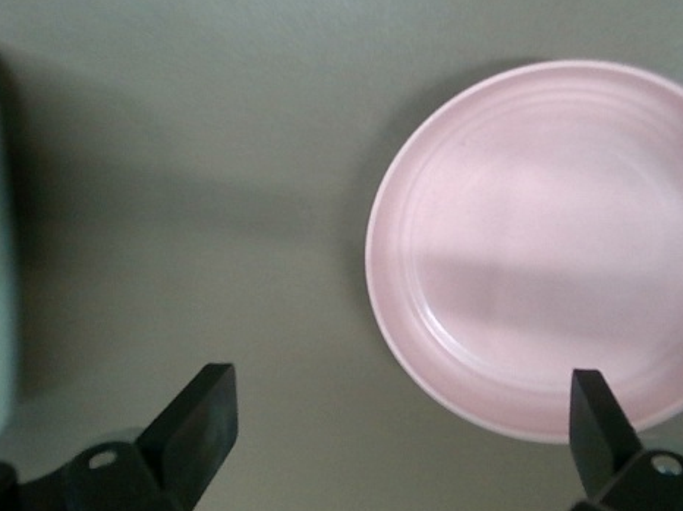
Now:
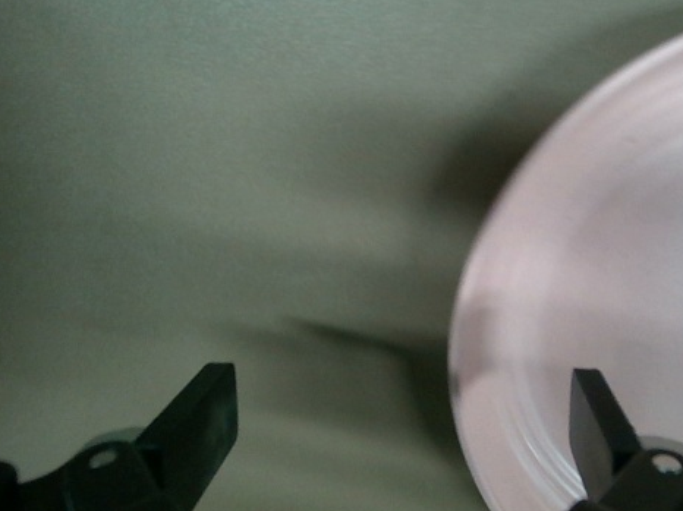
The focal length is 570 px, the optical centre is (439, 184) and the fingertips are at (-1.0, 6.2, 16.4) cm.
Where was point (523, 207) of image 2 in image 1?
[397, 194]
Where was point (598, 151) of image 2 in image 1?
[441, 153]
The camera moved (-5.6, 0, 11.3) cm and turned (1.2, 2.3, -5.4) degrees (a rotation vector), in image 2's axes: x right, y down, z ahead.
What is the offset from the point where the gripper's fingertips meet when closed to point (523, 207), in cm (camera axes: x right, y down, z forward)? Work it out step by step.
Match in image 1: (397, 194)
Lens distortion: small
Corrected for the turn = (397, 194) rotated by (-1.2, -2.3, 5.4) degrees = (373, 201)
Disparity in x = 373 − 523 = -150 px
Pixels from centre = 373 − 439 = -66 px
Depth = (focal length × move right − pixels from centre × move ahead) ÷ disparity = (570 × (-5.6) − (-66) × 11.3) ÷ (-150) = (-3192 − (-745.8)) ÷ (-150) = -2446.2 ÷ (-150) = 16.3 cm
Right of the camera = (x − centre x) × depth ÷ focal length = (523 − 439) × 16.3 ÷ 570 = 2.4 cm
Down from the camera = (y − centre y) × depth ÷ focal length = (207 − 184) × 16.3 ÷ 570 = 0.7 cm
From the fingertips = (right, down, depth) − fingertips = (2.4, 0.7, 16.3) − (-1.0, 6.2, 16.4) = (3.4, -5.5, -0.1) cm
Between the fingers? no
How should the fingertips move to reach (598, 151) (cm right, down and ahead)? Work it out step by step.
Match in image 1: (441, 153)
Lens distortion: small
Corrected for the turn = (441, 153) rotated by (-1.2, -2.3, 5.4) degrees = (420, 164)
Disparity in x = 420 − 598 = -178 px
Pixels from centre = 420 − 439 = -19 px
Depth = (focal length × move right − pixels from centre × move ahead) ÷ disparity = (570 × (-5.6) − (-19) × 11.3) ÷ (-178) = (-3192 − (-214.7)) ÷ (-178) = -2977.3 ÷ (-178) = 16.7 cm
Right of the camera = (x − centre x) × depth ÷ focal length = (598 − 439) × 16.7 ÷ 570 = 4.7 cm
Down from the camera = (y − centre y) × depth ÷ focal length = (151 − 184) × 16.7 ÷ 570 = -1.0 cm
From the fingertips = (right, down, depth) − fingertips = (4.7, -1.0, 16.7) − (-1.0, 6.2, 16.4) = (5.7, -7.2, 0.3) cm
Between the fingers? no
